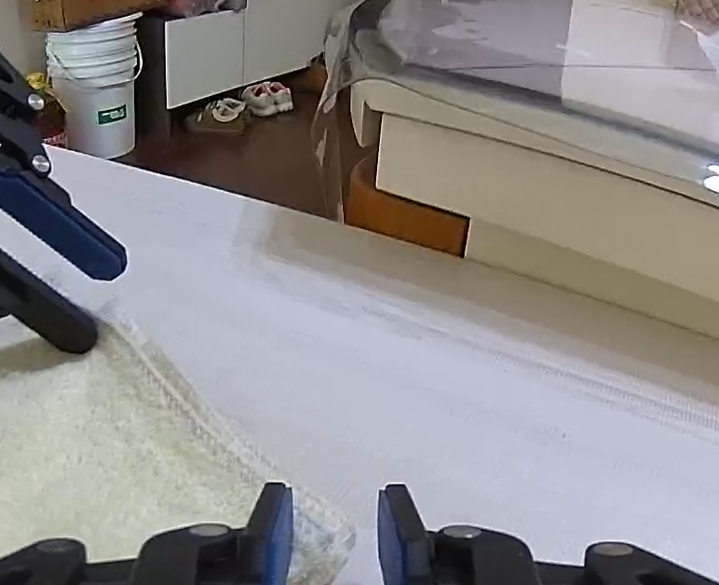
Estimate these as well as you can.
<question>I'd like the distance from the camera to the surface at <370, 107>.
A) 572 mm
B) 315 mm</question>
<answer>B)</answer>
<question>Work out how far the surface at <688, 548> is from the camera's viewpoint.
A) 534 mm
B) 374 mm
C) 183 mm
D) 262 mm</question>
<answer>C)</answer>
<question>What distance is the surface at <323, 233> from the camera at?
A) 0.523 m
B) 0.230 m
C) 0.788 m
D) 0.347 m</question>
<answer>D)</answer>
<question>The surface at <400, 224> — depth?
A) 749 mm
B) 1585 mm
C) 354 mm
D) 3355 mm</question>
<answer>C)</answer>
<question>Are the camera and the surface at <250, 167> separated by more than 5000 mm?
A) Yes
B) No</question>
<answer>B)</answer>
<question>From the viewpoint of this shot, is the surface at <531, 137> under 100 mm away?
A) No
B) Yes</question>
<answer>A)</answer>
